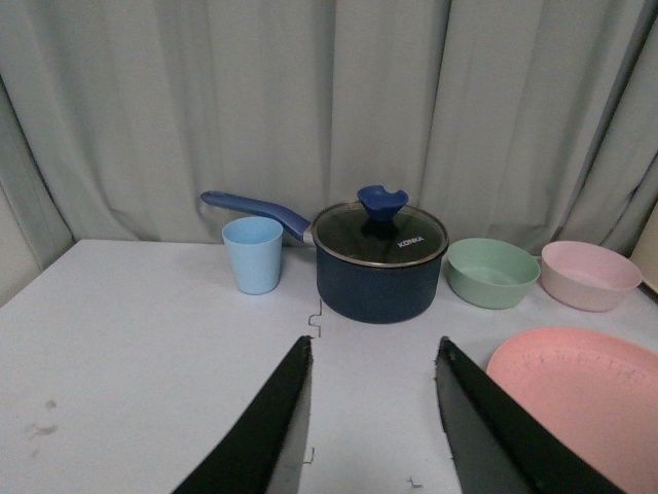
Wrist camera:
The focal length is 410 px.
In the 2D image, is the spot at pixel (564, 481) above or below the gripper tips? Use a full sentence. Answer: In the 2D image, the spot at pixel (564, 481) is below the gripper tips.
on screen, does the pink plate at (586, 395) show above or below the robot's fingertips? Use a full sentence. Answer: The pink plate at (586, 395) appears below the robot's fingertips in the image.
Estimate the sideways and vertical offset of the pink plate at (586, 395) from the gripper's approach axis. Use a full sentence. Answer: The sideways and vertical offset from the gripper's axis to the pink plate at (586, 395) is 24.5 cm right and 25.2 cm down.
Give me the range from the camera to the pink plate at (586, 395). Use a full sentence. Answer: Seen from the camera, the pink plate at (586, 395) lies at a depth of 40.0 cm.
